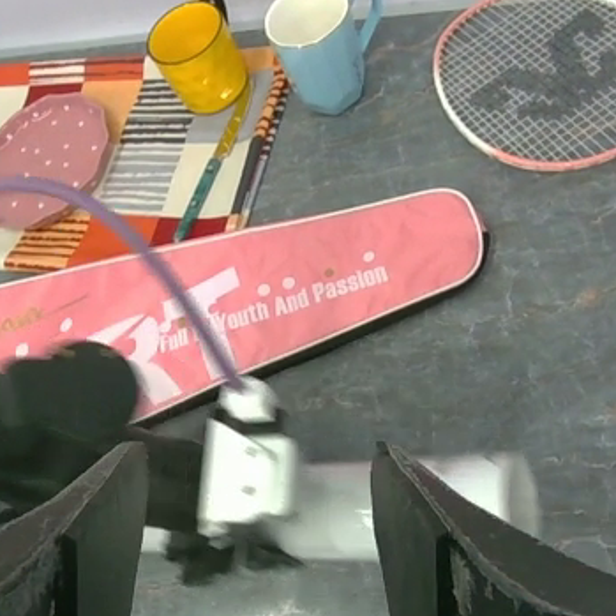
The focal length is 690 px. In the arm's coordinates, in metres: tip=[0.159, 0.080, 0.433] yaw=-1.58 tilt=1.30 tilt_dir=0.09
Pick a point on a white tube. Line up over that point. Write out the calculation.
White tube: at (330, 523)
Going straight down, the gripper lands at: (463, 606)
Error right in the picture ≈ -0.059 m
Error up in the picture ≈ 0.040 m
Picture right, in the arm's axes = (cos(yaw), sin(yaw)) = (cos(-1.58), sin(-1.58)) = (-0.009, -1.000)
Picture up, in the arm's axes = (-sin(yaw), cos(yaw)) = (1.000, -0.009)
Move = error right × picture right + error up × picture up = -0.059 × (-0.009, -1.000) + 0.040 × (1.000, -0.009) = (0.041, 0.059) m
Target = tip + move = (0.159, 0.080) + (0.041, 0.059) = (0.200, 0.139) m
Length of the move = √(0.041² + 0.059²) = 0.072 m
Lined up already (within 0.02 m)? 0.072 ≥ 0.02, so no
